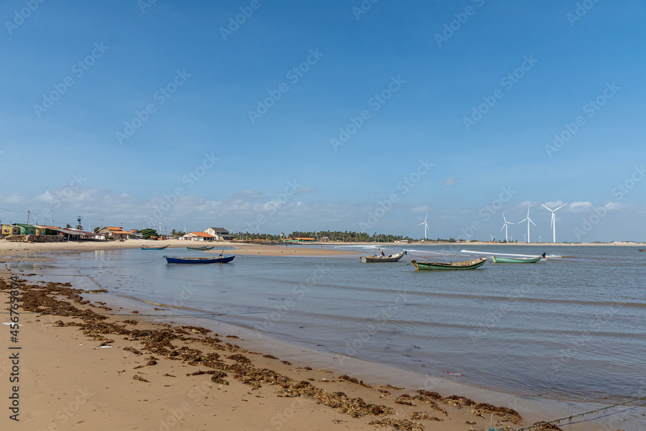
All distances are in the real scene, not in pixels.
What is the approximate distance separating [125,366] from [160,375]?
0.92 metres

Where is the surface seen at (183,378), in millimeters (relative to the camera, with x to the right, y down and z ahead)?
(-2596, 3022, 6891)

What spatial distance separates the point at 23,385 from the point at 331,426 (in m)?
4.98

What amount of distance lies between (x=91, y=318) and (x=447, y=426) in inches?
436

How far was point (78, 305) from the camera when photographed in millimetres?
14688

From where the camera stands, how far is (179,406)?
5.64 meters

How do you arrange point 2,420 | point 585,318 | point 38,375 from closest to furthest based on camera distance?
point 2,420 < point 38,375 < point 585,318

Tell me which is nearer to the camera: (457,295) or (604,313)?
(604,313)

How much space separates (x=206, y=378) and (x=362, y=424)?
313cm

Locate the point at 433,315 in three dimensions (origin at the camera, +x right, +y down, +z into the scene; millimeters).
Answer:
(4645, 4223, 15656)

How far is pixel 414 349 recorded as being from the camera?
10555 millimetres

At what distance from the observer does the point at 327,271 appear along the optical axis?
39062 mm

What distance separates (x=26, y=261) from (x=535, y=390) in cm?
4701

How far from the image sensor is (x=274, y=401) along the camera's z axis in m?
6.06

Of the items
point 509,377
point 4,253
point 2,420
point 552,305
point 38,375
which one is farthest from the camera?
point 4,253

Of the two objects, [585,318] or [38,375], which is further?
[585,318]

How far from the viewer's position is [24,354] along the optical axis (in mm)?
7637

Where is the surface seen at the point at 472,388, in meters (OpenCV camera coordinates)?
(3.09, 3.57, 7.66)

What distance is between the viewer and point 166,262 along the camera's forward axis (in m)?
44.7

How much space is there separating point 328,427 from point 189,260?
136 ft

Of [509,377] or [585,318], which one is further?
[585,318]

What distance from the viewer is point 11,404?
529 centimetres

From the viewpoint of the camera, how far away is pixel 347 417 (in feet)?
18.4
